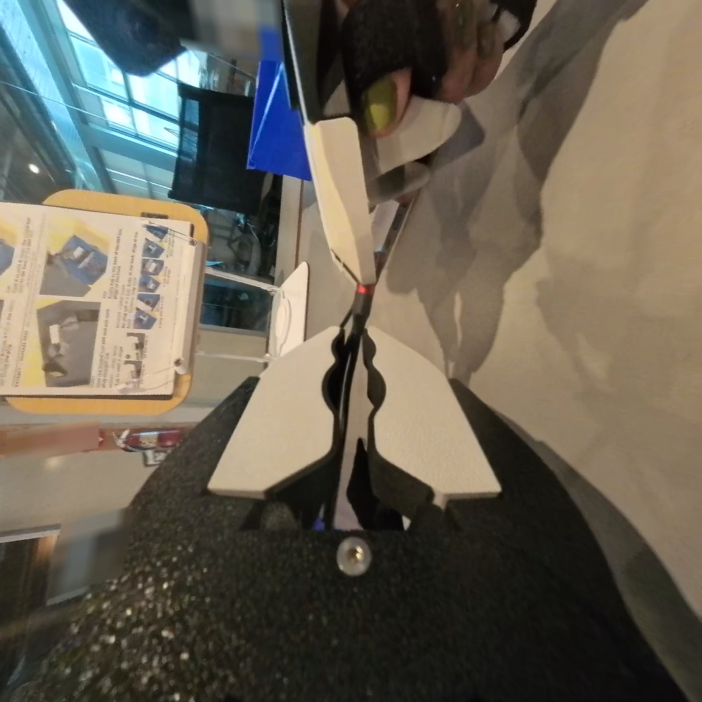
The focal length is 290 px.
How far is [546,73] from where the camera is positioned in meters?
0.152

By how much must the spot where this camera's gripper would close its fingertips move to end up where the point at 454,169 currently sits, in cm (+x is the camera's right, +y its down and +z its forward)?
(7.1, -11.7, 6.1)

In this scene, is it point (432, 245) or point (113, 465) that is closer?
point (432, 245)

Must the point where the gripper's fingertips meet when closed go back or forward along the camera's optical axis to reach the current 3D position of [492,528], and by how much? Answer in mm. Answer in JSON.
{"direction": "back", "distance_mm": 87}

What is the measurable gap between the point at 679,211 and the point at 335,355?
13.2 cm

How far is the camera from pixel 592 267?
12.6 centimetres

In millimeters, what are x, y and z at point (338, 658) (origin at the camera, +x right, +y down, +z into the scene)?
(-2, 41, 40)

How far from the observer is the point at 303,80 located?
0.092 metres

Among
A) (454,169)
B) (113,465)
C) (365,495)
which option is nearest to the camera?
(454,169)

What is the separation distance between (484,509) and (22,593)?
4730mm

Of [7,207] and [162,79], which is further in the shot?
[162,79]

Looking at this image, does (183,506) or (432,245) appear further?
(432,245)

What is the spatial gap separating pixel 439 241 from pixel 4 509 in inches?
171.80

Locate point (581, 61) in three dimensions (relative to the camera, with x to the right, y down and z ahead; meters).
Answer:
(0.108, -0.135, 0.137)

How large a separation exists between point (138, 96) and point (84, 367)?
5.657 metres

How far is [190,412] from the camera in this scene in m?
3.424

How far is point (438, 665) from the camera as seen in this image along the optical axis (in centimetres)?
3.9

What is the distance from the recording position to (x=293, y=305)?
50.7cm

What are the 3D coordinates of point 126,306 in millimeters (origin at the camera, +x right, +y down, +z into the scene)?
(-337, -67, 442)

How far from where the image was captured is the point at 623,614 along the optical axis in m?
0.047

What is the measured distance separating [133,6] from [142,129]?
240.37 inches

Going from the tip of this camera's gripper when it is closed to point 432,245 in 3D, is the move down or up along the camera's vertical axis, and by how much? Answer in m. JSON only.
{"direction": "up", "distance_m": 0.069}

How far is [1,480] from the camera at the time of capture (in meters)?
2.700

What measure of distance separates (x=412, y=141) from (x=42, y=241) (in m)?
0.582

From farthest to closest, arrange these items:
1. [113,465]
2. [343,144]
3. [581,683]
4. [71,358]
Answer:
1. [113,465]
2. [71,358]
3. [343,144]
4. [581,683]

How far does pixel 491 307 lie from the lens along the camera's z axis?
0.167 m

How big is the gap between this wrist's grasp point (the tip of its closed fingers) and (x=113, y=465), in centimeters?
404.0
